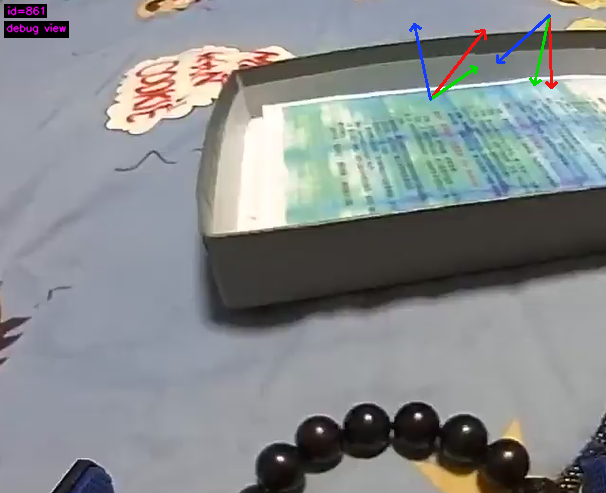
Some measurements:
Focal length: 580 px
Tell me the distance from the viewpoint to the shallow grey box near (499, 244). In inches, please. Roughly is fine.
Looks like 8 in.
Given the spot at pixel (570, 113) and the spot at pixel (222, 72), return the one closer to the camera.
That's the spot at pixel (570, 113).
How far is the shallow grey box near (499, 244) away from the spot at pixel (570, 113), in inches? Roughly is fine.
Around 6 in, point to point.
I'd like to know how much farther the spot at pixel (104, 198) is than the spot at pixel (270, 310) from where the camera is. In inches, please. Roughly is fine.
The spot at pixel (104, 198) is 3 in farther back.
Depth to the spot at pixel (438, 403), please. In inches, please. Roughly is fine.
It's 7 in away.
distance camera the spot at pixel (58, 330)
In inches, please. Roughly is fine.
Estimated at 9 in.
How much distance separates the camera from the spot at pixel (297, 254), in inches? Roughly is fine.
Estimated at 8 in.
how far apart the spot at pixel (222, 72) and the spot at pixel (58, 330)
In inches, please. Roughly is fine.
approx 11 in
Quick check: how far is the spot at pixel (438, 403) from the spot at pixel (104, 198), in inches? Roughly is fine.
Somewhere around 9 in.
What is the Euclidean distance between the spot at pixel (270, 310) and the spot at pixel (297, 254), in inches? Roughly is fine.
approx 1 in
